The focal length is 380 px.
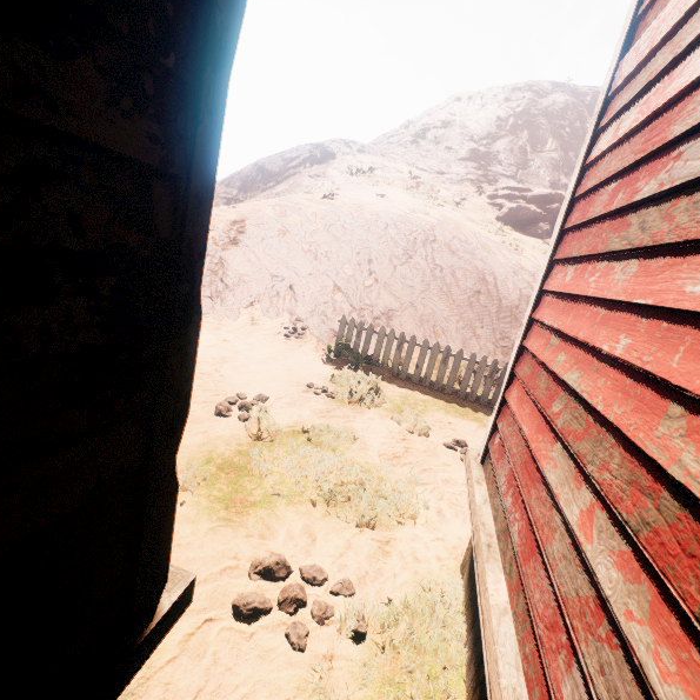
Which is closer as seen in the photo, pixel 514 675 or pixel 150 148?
pixel 150 148

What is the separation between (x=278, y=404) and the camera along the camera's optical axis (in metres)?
5.79

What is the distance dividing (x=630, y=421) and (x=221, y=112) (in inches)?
61.6

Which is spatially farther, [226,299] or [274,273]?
[274,273]

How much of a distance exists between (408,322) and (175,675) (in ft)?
30.0

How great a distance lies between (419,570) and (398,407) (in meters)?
3.60

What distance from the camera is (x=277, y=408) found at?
18.3 ft

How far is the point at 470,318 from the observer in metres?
11.2

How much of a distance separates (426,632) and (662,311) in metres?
2.61

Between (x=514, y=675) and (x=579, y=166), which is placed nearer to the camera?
(x=514, y=675)

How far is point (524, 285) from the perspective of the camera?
41.1 ft

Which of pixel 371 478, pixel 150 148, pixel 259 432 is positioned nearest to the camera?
pixel 150 148

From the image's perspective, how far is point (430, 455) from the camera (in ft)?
17.3

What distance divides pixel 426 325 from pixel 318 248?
14.2ft

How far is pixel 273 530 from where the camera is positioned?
131 inches

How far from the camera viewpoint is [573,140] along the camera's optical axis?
33.0 meters

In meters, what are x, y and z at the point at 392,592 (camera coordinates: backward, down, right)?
(-2.95, 1.88, 0.33)

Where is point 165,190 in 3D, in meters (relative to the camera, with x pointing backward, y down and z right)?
(-0.96, -0.41, -0.47)

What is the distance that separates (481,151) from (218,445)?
110 feet

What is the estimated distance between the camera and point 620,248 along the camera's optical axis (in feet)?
5.29

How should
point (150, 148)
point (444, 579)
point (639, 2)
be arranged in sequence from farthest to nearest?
point (444, 579), point (639, 2), point (150, 148)

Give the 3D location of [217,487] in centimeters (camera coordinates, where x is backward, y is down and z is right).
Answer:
(-366, 131, -127)

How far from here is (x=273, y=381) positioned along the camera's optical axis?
21.7 feet
